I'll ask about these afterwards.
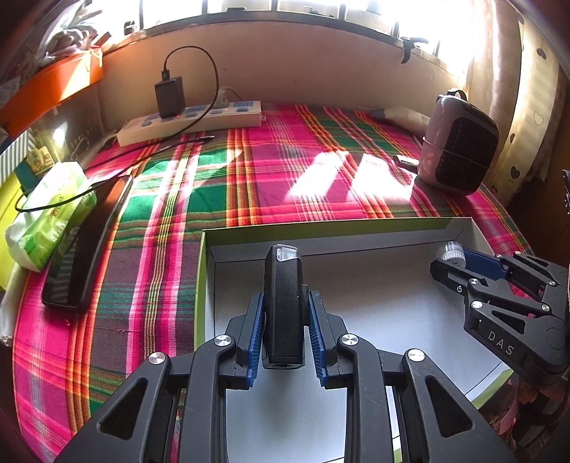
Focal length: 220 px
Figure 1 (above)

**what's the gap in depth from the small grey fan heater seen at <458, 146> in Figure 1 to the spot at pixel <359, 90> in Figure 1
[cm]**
20.3

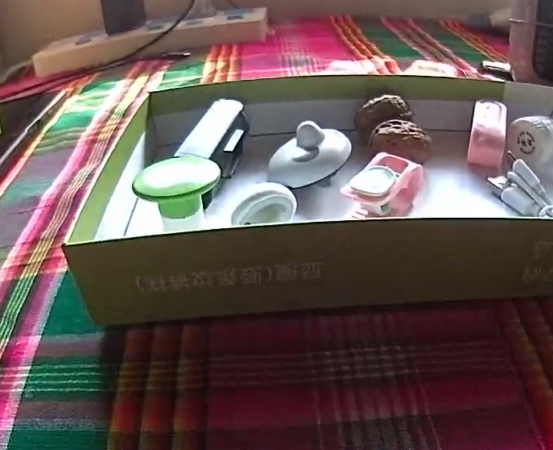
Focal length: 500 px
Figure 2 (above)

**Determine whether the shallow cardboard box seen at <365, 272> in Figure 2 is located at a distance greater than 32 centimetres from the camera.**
nope

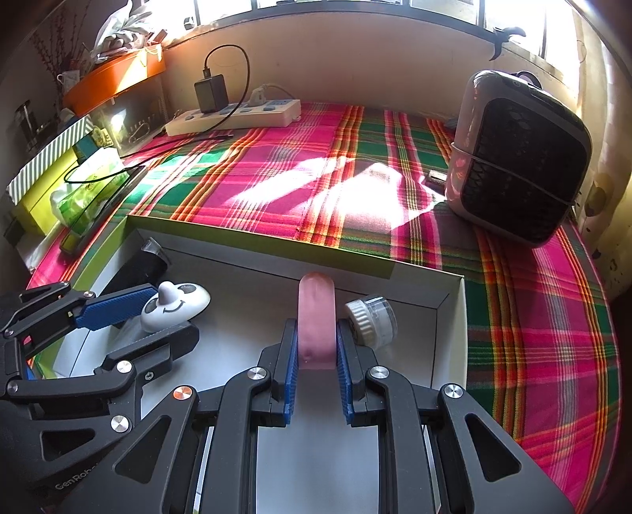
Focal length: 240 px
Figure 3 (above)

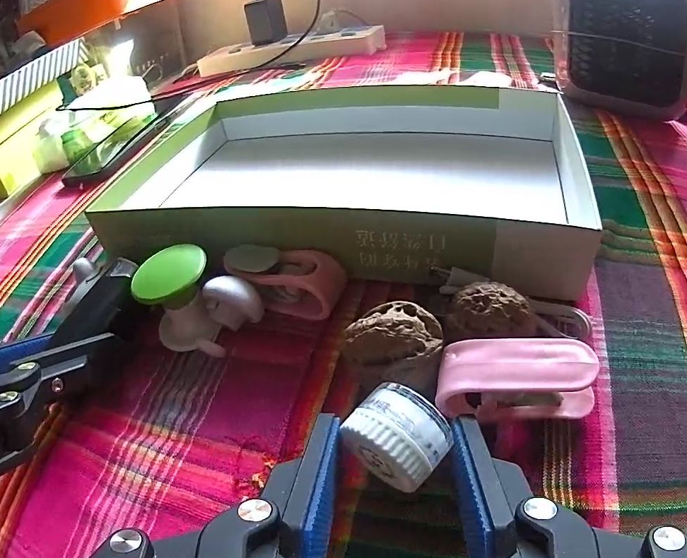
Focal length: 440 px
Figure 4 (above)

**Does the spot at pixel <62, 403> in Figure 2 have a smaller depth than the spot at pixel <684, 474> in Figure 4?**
nope

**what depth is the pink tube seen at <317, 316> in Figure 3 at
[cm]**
11.0

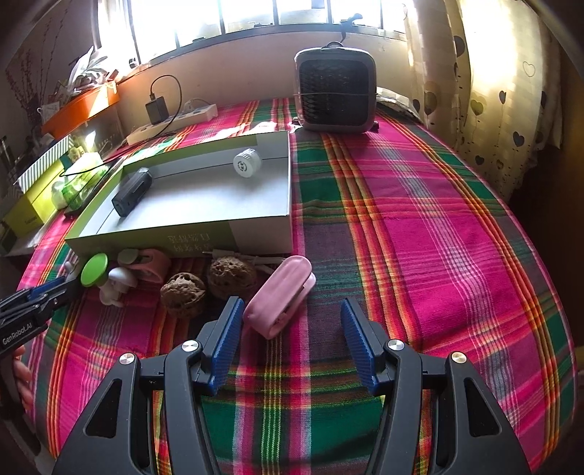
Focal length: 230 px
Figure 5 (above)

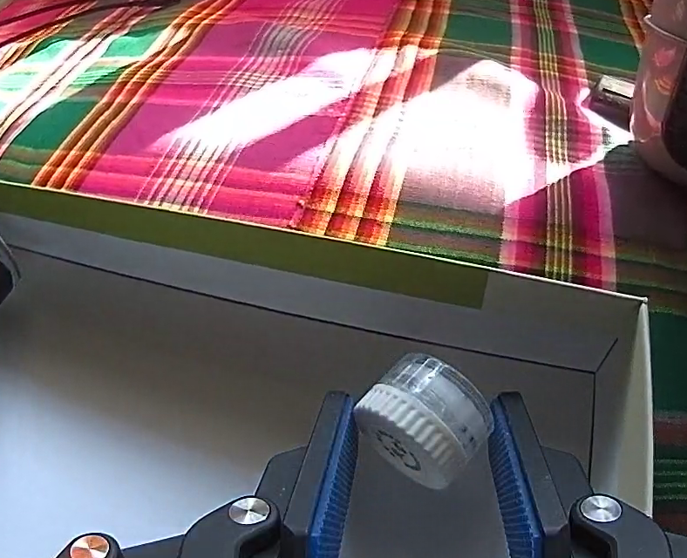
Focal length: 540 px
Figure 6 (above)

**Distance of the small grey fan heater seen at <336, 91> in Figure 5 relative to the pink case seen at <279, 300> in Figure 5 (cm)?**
27.7

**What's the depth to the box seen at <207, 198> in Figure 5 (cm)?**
21.3

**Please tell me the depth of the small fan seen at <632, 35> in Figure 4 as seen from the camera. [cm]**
23.1

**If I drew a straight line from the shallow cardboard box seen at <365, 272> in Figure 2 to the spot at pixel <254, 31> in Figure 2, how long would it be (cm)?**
39.2

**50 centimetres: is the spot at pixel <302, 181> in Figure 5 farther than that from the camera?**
nope

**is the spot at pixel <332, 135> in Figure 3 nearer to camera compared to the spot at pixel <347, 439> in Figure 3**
nope

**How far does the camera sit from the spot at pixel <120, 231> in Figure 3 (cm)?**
14.9

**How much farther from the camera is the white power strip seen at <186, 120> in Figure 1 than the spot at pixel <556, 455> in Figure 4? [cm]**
16.3

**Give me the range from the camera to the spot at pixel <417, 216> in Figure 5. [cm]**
17.4

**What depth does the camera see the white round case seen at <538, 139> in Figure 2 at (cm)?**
23.1

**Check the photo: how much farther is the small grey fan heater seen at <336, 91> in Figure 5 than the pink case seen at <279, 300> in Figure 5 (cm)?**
13.3

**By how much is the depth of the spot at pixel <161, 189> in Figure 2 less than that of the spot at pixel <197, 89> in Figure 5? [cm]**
30.0

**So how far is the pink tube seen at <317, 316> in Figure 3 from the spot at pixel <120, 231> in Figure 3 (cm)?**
17.0

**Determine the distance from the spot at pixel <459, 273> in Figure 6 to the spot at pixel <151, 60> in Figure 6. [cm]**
22.3

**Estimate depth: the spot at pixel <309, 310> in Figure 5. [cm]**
13.0

